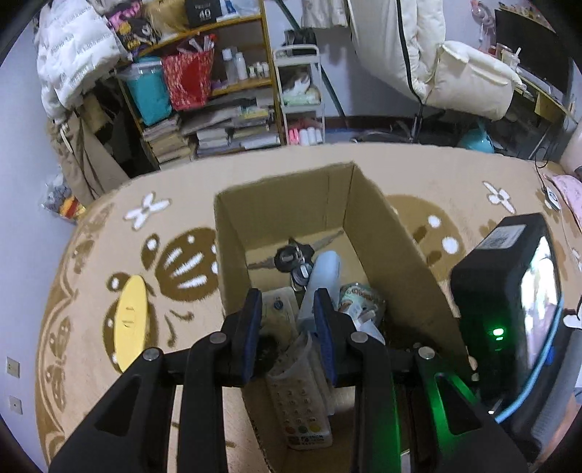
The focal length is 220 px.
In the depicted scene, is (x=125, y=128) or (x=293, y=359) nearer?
(x=293, y=359)

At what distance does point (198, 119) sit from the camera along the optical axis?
36.52 inches

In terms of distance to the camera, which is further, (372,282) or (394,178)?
(394,178)

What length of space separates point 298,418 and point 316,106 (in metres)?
1.05

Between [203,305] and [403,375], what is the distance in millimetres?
242

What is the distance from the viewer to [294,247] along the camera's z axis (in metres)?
0.26

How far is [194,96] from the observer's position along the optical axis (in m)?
0.72

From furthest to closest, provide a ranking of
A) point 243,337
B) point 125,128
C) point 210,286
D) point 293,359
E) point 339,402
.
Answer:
point 125,128 > point 210,286 > point 339,402 > point 293,359 > point 243,337

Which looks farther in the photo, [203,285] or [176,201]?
[176,201]

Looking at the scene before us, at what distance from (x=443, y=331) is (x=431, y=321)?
1.6 cm

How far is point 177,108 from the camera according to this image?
29.40 inches

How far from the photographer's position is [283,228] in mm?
269

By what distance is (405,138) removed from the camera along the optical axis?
1.00 metres

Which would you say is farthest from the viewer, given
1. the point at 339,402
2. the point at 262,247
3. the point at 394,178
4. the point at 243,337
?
the point at 394,178

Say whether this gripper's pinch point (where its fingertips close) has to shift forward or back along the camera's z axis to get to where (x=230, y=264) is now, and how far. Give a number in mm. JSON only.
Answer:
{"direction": "forward", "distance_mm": 55}

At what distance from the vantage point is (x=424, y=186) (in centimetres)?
33.8

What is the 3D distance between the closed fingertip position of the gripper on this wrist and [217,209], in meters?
0.11

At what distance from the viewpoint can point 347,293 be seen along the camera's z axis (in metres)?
0.22

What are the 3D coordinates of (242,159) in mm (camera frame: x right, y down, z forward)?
(-92, -158, 429)

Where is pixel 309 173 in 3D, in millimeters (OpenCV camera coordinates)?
(21, -63, 211)

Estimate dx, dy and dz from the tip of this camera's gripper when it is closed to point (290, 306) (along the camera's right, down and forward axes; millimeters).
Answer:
(2, 21, 45)

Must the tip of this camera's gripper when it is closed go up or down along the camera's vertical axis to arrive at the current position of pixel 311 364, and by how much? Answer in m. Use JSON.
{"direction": "down", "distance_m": 0.063}

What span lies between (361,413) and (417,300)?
145 millimetres

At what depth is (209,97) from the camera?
2.605ft

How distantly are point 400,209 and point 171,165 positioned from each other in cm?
112.0

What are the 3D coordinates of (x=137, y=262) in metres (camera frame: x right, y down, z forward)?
(-0.234, 0.039, 0.293)

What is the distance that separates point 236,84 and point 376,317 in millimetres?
1039
